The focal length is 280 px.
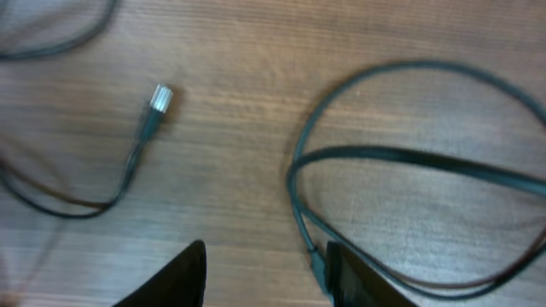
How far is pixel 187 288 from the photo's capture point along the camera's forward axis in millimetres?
73

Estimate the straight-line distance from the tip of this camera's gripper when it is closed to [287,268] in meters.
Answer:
0.09

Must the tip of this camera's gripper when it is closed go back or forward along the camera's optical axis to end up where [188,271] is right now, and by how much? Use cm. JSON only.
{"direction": "back", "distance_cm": 2.1}

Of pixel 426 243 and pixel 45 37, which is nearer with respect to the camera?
pixel 45 37

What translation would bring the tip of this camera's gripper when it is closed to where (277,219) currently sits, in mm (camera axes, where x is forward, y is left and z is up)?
(77, -5, -7)

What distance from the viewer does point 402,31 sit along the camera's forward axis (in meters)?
0.15

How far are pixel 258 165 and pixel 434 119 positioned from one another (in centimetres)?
10.5

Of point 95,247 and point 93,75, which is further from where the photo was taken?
point 95,247

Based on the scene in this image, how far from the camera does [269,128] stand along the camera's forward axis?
0.521 ft

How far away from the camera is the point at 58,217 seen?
17.1 cm

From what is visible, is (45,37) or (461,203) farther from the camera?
(461,203)

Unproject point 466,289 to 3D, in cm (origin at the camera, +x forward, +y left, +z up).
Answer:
(18.3, -13.1, -9.2)

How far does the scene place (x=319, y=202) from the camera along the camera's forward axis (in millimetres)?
169

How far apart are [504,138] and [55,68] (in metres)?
0.26

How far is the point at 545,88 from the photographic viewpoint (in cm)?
15.5

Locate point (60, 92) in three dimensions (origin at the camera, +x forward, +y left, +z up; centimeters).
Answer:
(15.4, 11.8, 3.4)

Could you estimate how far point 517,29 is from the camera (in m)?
0.15

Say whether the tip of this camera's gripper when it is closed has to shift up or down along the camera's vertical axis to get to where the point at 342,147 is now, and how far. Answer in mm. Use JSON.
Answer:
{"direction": "up", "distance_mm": 38}

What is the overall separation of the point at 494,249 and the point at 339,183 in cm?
11.3

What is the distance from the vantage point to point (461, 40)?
14.9 centimetres

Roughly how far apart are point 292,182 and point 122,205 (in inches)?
4.14

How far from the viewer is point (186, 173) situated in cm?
16.5

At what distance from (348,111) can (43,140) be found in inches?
6.99

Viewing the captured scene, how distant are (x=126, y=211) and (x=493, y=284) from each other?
243mm

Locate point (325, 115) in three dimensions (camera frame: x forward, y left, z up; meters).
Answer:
(0.157, -0.031, 0.021)
